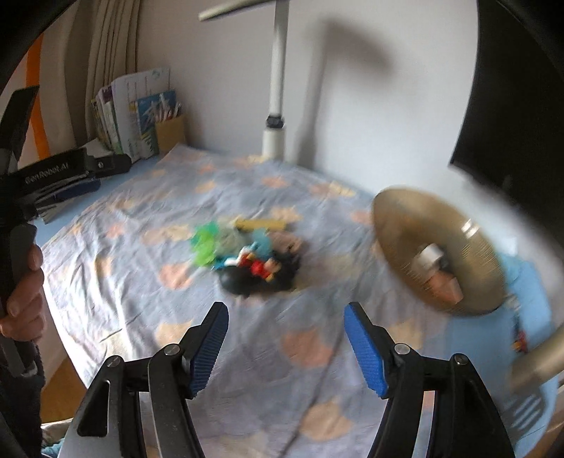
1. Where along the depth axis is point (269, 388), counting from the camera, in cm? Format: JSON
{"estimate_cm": 17.9}
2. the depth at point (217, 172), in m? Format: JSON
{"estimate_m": 0.454}
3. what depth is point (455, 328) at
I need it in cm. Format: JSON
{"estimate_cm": 22.8}
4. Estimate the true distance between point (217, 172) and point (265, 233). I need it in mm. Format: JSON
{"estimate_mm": 246}
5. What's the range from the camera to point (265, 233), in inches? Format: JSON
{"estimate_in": 12.0}
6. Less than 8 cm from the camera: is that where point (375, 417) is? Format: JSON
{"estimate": false}
